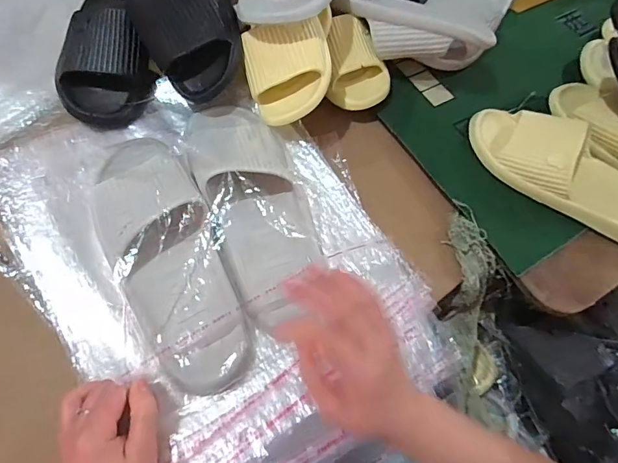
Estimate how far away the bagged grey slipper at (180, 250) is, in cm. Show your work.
Opposite edges: (119, 145), (218, 393)
True size parallel to the image plane ≈ 26.9 cm
Size in the image = √((218 − 119)² + (393 − 145)²) = 267 px
Focal length ≈ 430 px
Depth = focal length × true size / size in the image = 430 × 26.9 / 267 = 43.3 cm
